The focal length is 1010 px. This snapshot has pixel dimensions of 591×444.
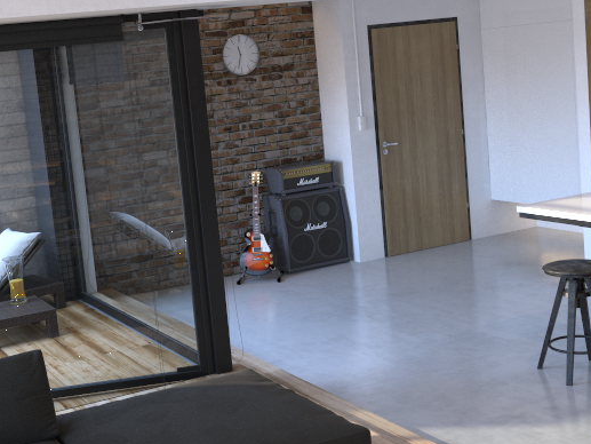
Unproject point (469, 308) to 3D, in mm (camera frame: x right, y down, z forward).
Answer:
(1253, 625, 7535)

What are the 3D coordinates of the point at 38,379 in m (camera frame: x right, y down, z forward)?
(-1.02, 0.63, 3.97)

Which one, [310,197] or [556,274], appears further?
[310,197]

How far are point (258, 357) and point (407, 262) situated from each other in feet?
9.29

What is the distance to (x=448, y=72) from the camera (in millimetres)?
9639

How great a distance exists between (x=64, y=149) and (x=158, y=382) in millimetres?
1424

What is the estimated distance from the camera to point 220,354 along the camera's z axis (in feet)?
18.9

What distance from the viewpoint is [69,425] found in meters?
4.11

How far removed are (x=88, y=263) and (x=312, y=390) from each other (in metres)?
1.43

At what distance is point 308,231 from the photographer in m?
9.17

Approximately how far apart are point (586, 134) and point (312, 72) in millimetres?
2582

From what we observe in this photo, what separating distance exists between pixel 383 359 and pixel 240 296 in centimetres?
220

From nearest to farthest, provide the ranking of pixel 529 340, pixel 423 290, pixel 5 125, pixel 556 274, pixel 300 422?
pixel 300 422
pixel 5 125
pixel 556 274
pixel 529 340
pixel 423 290

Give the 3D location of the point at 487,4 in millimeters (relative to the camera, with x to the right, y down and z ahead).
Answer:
(1787, -2040, 9649)

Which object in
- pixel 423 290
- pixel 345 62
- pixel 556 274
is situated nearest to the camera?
pixel 556 274

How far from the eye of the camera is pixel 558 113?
9107 millimetres

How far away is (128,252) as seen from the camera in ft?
18.4

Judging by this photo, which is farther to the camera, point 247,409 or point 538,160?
point 538,160

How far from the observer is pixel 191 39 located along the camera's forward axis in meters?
5.48

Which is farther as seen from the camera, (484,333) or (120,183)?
(484,333)

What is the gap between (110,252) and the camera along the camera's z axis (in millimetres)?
5583

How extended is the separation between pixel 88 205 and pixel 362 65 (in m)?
4.26

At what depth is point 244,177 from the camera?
9206 mm
